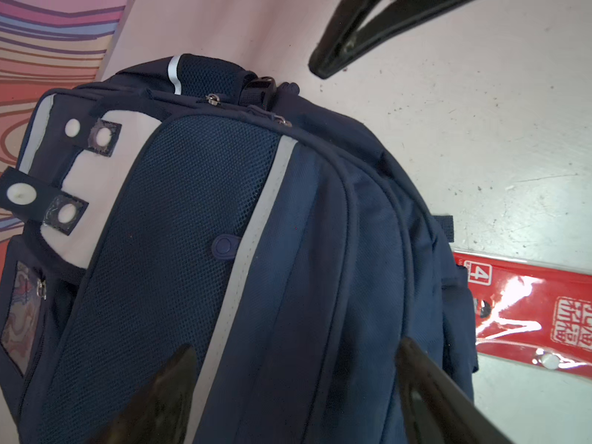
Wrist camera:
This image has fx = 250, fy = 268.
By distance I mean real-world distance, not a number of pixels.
1. How much is the distance from the spot at column 69, row 367 to the spot at column 227, row 421? Tell me briefly.
Around 0.110 metres, point to point.
2. Can you tell how far the spot at column 266, row 369 is from the camera? Answer in a sentence.
The spot at column 266, row 369 sits about 0.125 metres away.
3. What's the range from the camera to the spot at column 31, row 373? Tell me briefly.
0.186 metres.
4. Distance of the spot at column 31, row 373 relative to the spot at column 283, row 55? Tell me briefly.
0.362 metres or so.
